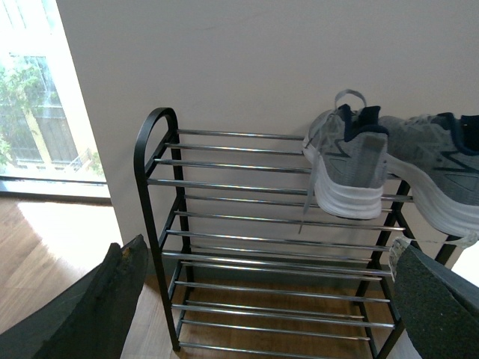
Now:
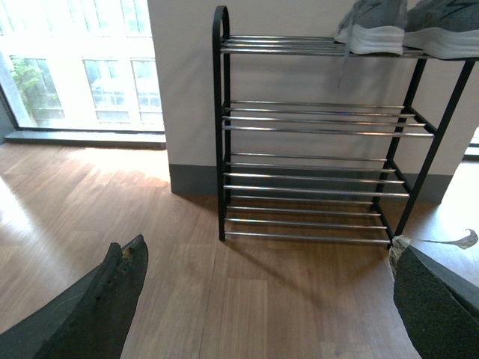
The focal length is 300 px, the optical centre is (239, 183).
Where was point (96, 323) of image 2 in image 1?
on the gripper
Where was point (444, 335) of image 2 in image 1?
on the gripper
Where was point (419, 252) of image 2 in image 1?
on the gripper
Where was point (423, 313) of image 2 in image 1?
on the gripper
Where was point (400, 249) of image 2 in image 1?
on the gripper
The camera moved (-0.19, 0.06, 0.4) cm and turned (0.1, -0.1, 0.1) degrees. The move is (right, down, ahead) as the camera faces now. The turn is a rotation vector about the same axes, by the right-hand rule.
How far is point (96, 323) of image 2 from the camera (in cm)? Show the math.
Match in image 1: it moves with the camera, so can't triangulate
Depth ~ 7.0 cm
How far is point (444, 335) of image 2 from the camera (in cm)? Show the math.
Match in image 1: it moves with the camera, so can't triangulate
Depth ~ 7.5 cm
